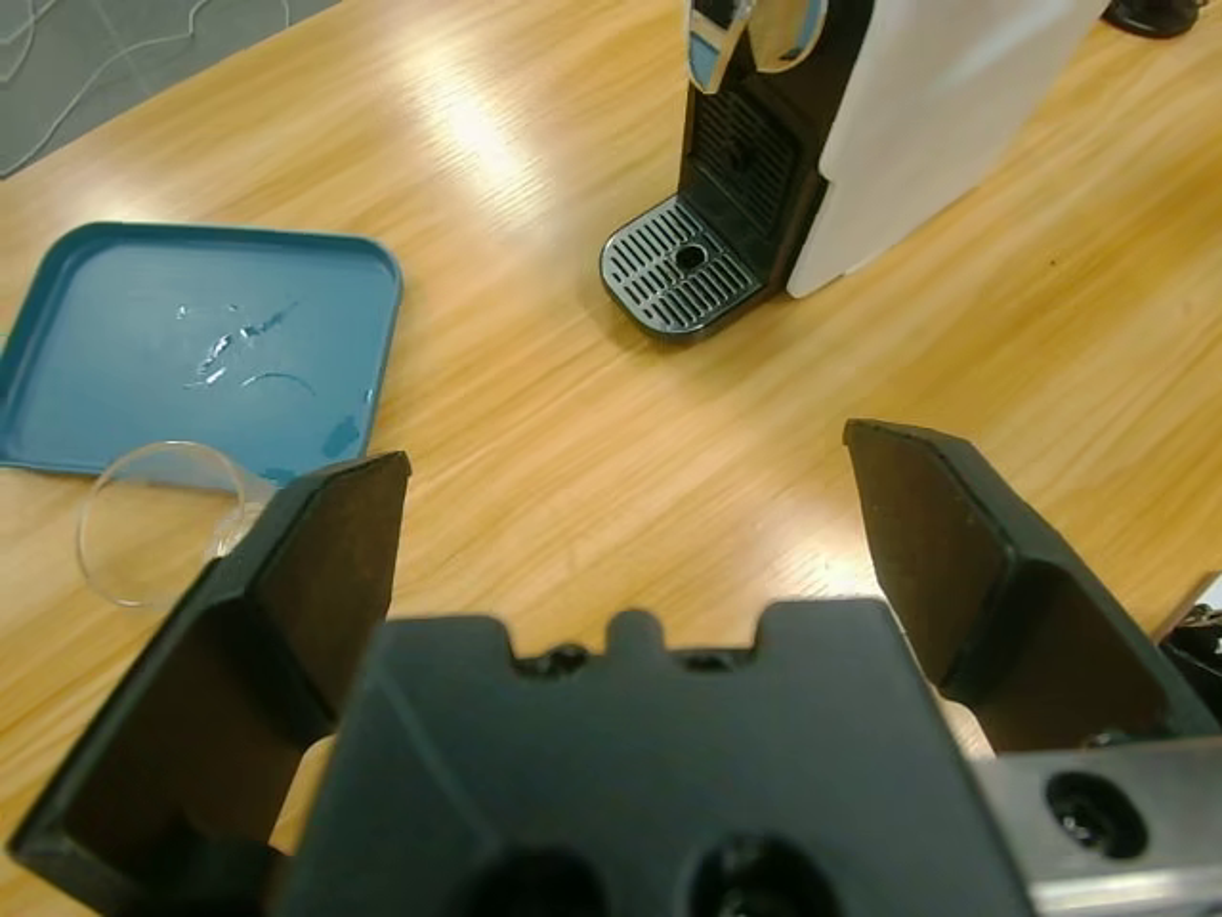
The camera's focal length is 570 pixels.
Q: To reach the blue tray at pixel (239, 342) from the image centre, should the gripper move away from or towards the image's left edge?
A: towards
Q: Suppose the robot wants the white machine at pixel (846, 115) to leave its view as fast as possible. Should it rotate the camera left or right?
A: left
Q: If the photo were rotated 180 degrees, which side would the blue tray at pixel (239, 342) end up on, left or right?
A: right
